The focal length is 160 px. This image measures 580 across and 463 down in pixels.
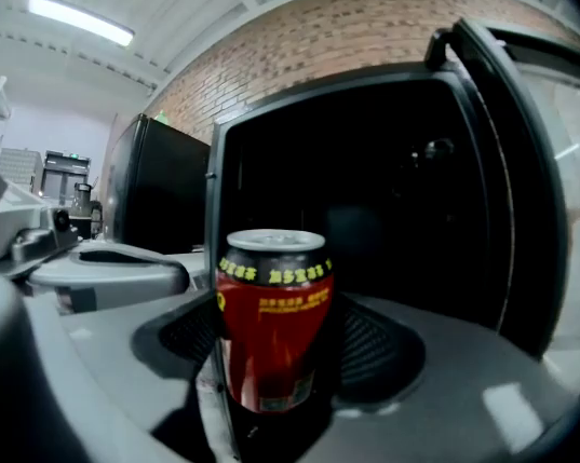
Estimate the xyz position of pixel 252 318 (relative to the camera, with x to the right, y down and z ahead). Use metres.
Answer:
(-0.015, 0.037, 0.064)

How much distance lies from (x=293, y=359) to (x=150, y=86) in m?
3.292

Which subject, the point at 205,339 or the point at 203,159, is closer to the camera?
the point at 205,339

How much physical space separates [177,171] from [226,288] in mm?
643

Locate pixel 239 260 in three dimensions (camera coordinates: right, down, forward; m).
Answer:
(-0.021, 0.013, 0.067)

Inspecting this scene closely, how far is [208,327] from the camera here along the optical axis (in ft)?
0.241

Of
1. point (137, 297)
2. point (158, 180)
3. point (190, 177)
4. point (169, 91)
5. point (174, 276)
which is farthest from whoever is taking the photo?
point (169, 91)

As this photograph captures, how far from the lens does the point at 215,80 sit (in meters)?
0.761

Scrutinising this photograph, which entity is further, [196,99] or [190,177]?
[196,99]

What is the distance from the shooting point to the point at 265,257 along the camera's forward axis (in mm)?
65

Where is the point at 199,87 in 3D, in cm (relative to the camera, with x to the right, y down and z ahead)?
(-66.8, -108.3, 84.0)

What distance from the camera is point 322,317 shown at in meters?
0.076

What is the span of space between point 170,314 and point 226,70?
1327 millimetres

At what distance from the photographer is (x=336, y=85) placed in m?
0.148

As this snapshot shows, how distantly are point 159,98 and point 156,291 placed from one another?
247.9 cm

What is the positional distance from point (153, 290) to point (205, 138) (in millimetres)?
1003

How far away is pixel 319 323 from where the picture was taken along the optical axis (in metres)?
0.075

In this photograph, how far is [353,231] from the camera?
1.455 ft

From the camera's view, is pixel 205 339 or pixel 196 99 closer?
pixel 205 339

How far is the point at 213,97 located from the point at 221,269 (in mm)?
1196

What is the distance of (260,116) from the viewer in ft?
0.644

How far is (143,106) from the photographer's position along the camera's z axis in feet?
4.854

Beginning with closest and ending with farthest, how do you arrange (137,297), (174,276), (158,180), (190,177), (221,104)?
(137,297), (174,276), (158,180), (190,177), (221,104)
